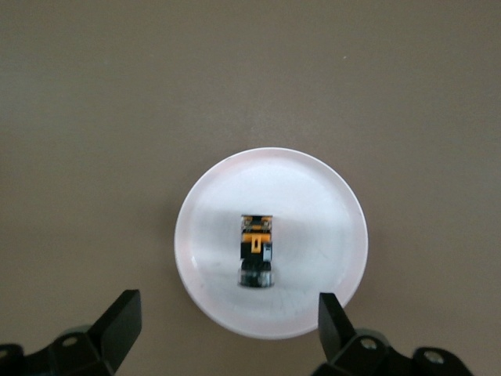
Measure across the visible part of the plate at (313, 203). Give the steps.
Actual size ~ 18.7 cm
Edges: (195, 302), (345, 182)
Size in the image = sqrt((345 - 195)**2 + (302 - 182)**2) = 192 px
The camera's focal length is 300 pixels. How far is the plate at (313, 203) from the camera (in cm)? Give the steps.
Depth = focal length * actual size / size in the image = 300 * 18.7 / 192 = 29.2 cm
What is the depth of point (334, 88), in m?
0.299
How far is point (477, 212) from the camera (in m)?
0.297
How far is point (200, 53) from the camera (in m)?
0.303
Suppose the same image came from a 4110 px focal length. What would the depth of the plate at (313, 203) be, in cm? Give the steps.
Depth = focal length * actual size / size in the image = 4110 * 18.7 / 192 = 400.3 cm
